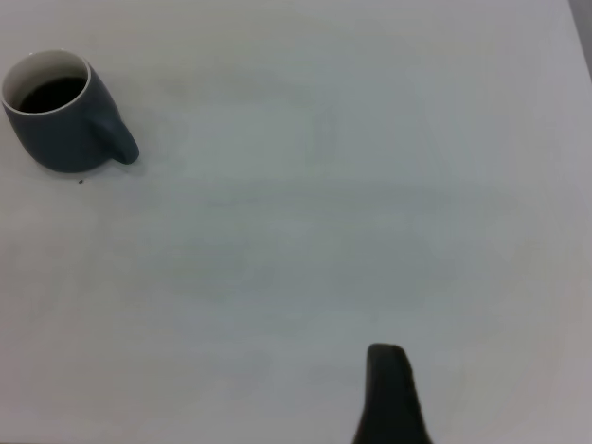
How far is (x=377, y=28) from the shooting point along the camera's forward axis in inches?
25.75

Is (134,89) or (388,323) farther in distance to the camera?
(134,89)

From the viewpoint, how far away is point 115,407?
0.446 m

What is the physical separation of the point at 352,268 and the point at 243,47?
0.287 metres

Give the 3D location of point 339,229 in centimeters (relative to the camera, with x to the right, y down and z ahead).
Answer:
(4.0, 0.7, 52.7)

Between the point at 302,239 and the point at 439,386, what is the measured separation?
6.66 inches

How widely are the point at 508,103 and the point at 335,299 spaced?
286 mm

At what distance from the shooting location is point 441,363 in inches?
18.40

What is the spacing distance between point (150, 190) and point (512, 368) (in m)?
0.353

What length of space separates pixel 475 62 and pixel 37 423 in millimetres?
543

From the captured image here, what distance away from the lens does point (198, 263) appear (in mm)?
508

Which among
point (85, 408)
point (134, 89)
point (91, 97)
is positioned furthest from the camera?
point (134, 89)

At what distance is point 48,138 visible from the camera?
507 mm

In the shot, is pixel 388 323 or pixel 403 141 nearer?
pixel 388 323

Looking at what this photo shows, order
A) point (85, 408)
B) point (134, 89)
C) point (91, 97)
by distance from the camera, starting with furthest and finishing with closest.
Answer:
1. point (134, 89)
2. point (91, 97)
3. point (85, 408)

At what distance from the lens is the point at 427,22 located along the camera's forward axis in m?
0.661

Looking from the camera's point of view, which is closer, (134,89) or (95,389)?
(95,389)

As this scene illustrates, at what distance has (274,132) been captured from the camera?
1.906 feet

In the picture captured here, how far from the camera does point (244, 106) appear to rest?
1.958 ft

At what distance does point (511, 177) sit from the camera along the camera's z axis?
21.96 inches

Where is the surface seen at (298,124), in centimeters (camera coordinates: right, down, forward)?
(0.3, -9.9, 58.6)

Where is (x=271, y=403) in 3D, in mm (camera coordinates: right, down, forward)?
(-19, 142, 449)

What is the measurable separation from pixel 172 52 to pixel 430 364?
0.420 meters
